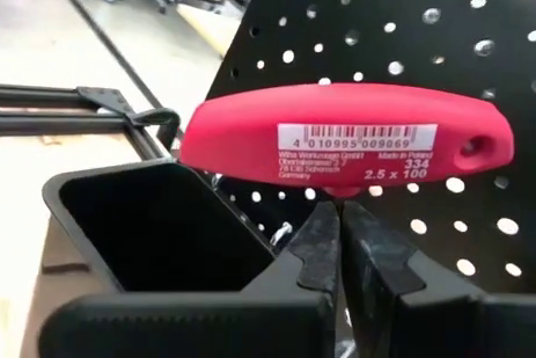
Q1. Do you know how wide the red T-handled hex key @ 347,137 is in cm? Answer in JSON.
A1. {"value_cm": 2.7}

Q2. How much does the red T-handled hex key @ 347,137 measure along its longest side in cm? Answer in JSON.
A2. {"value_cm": 7.7}

